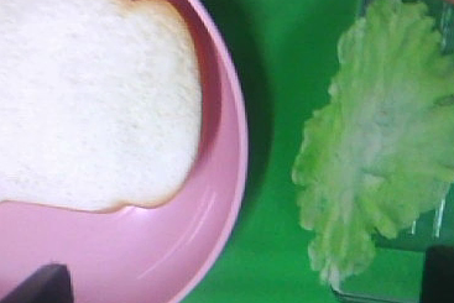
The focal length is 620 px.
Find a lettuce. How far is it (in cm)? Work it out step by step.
Position in the image: (379, 161)
Opposite edges: (327, 280), (433, 23)
Apparent size = √((433 − 327)² + (280 − 23)²) = 278 px
Physical size ≈ 11.7 cm
Distance from the camera = focal length × physical size ÷ apparent size = 620 × 11.7 ÷ 278 = 26.1 cm
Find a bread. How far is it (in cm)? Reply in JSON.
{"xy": [63, 90], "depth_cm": 26.9}
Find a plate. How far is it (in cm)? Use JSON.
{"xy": [134, 260], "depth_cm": 30.2}
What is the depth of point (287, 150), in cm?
29.1
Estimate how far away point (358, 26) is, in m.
0.211
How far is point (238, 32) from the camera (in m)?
0.284
